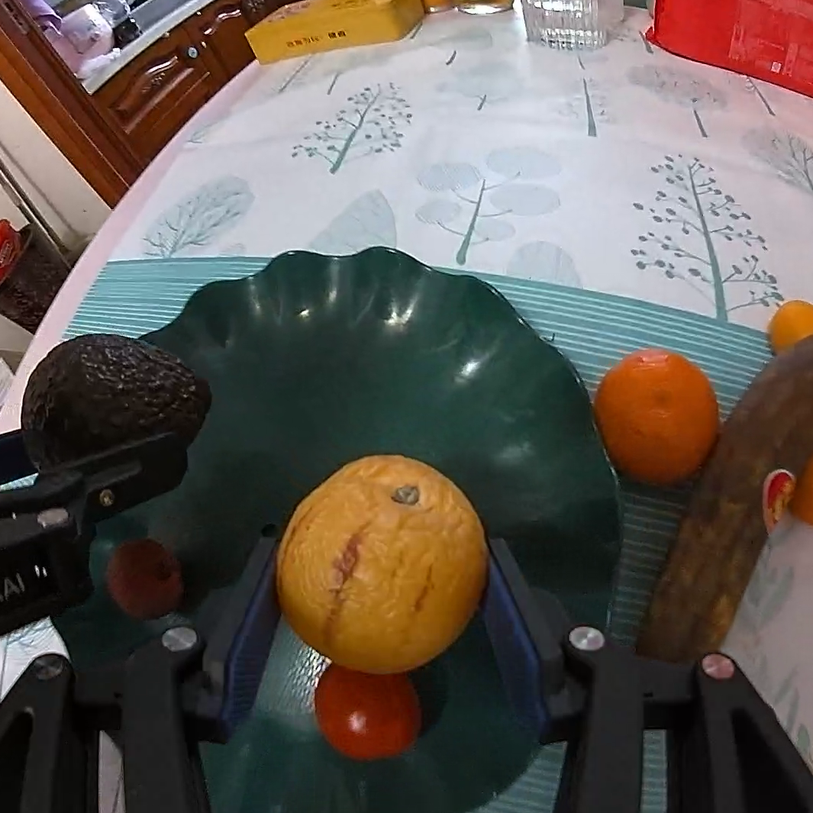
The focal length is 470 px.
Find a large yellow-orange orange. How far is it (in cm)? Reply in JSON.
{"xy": [382, 562], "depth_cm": 9.7}
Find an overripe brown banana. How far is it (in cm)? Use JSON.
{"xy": [740, 498], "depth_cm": 10.7}
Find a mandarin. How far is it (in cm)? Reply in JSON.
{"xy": [659, 417], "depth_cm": 12.6}
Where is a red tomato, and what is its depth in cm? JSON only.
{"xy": [368, 711], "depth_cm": 11.8}
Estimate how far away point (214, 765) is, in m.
0.13
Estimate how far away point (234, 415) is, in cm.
19.9
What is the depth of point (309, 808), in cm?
11.7
